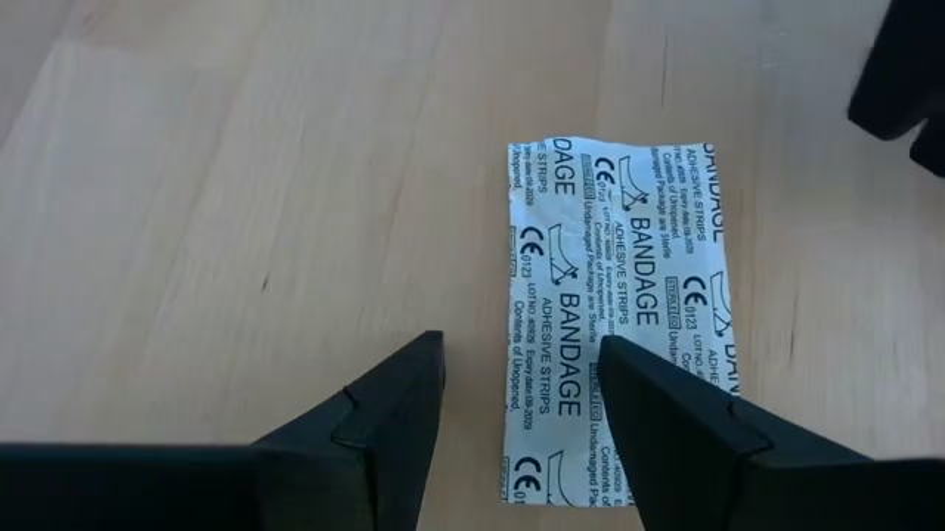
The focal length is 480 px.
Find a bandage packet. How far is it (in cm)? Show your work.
Pixel: (620, 319)
Edges: (509, 320), (732, 324)
Size in pixels = √((732 - 509)² + (324 - 320)²) = 223 px
Physical size ≈ 4.8 cm
Distance from the camera = focal length × physical size / size in pixels = 480 × 4.8 / 223 = 10.3 cm
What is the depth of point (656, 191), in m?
0.106
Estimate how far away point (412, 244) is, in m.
0.099
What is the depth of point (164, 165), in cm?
9.8
